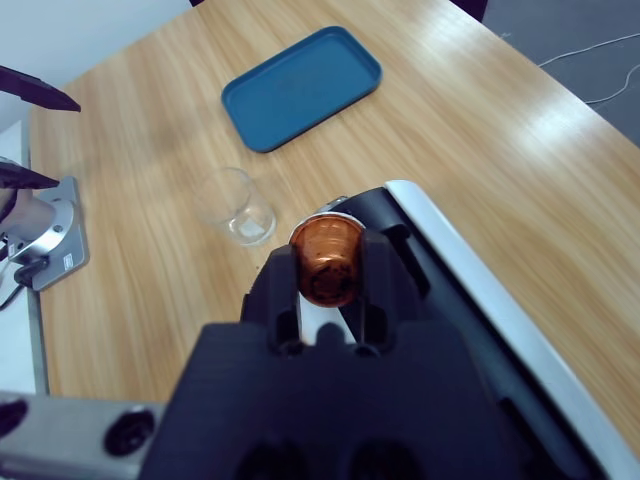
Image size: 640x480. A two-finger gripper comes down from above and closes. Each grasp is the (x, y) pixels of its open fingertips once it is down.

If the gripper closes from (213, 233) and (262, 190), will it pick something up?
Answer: Yes

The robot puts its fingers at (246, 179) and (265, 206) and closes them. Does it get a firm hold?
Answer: No

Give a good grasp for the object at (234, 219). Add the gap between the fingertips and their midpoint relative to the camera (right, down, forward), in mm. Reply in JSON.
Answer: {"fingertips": [[213, 232], [261, 188]], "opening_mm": 90, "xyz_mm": [-127, -61, 415]}

